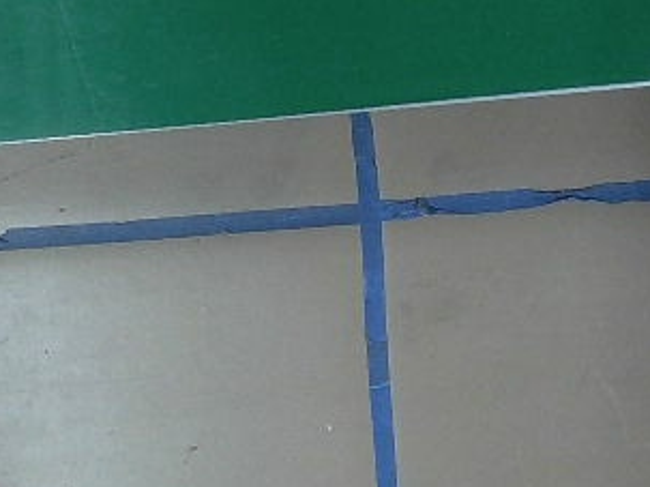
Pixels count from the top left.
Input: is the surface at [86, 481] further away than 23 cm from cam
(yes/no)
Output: Yes.
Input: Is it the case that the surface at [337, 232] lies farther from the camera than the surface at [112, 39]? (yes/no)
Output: Yes.
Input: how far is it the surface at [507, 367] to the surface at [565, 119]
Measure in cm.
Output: Around 12.1 cm.
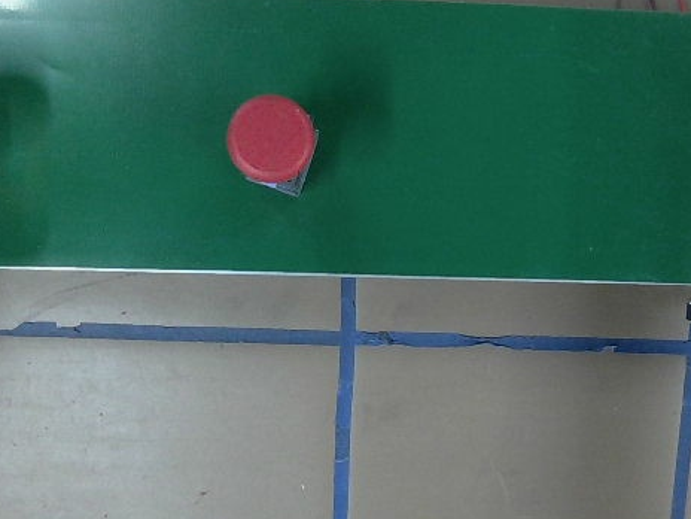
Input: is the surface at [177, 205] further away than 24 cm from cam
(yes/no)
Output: Yes.
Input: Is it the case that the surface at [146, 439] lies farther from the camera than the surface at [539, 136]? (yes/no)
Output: Yes.
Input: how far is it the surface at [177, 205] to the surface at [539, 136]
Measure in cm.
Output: Around 20.2 cm.
